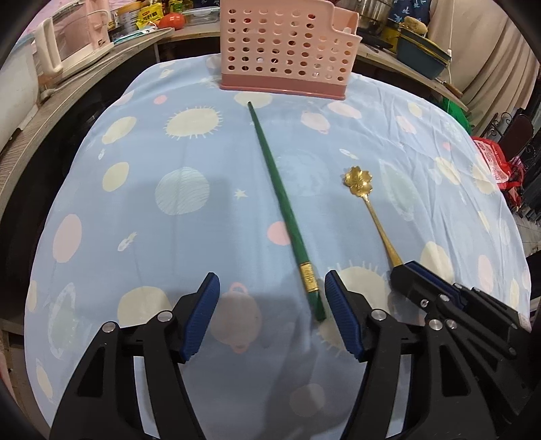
What distance separates pixel <298, 287> from the camera (millimeters)?
Answer: Approximately 130 mm.
Please give distance of pixel <298, 287> from pixel <258, 256>. In millimeters, please.
Answer: Approximately 33 mm.
Verify: pixel <215, 376> has smaller depth from the camera than pixel <352, 120>. Yes or no?
Answer: Yes.
Pixel <258, 256> is less than 300 mm from camera, true? Yes or no?
Answer: Yes.
How far apart, point to point, are pixel <215, 376> and pixel <244, 130> (millimeters)?
Answer: Approximately 213 mm.
Of pixel <244, 130> and pixel <400, 256>, which is a longer way from the camera?
Answer: Pixel <244, 130>.
How far is pixel <434, 139> from where the picture was taken (millimeters)?
Answer: Approximately 240 mm.
